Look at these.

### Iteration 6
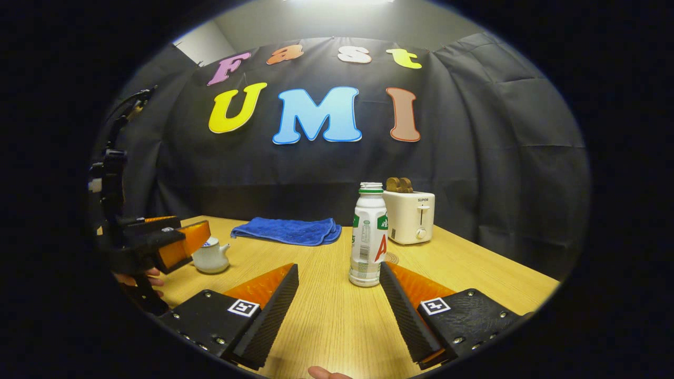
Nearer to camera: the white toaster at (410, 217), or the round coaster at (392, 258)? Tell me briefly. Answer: Going with the round coaster.
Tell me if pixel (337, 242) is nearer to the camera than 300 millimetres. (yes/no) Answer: No.
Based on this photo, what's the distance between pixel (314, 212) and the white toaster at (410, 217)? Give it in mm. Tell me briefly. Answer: Looks like 364 millimetres.

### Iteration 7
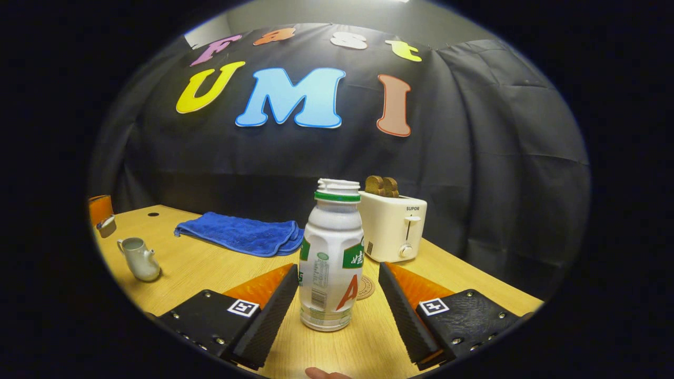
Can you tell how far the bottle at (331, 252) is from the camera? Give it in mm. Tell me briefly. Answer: Looks like 122 millimetres.
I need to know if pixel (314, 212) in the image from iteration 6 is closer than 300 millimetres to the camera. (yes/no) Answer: No.
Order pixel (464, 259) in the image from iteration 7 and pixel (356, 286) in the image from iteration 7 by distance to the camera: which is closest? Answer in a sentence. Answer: Pixel (356, 286) in the image from iteration 7 sits closer.
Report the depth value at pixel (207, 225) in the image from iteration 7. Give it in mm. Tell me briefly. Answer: Approximately 344 millimetres.
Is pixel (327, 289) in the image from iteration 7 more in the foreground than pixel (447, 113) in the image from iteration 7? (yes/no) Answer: Yes.
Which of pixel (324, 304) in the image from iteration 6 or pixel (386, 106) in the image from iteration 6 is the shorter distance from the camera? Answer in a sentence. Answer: The nearer one is pixel (324, 304) in the image from iteration 6.
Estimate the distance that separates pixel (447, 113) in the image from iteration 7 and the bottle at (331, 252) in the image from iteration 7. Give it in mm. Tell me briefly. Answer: roughly 772 millimetres
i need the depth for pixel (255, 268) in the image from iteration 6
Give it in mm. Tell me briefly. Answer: 291 millimetres.
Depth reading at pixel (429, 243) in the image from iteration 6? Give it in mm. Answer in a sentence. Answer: The camera is 428 millimetres from pixel (429, 243) in the image from iteration 6.
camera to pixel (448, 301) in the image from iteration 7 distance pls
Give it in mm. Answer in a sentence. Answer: I'd estimate 61 millimetres.
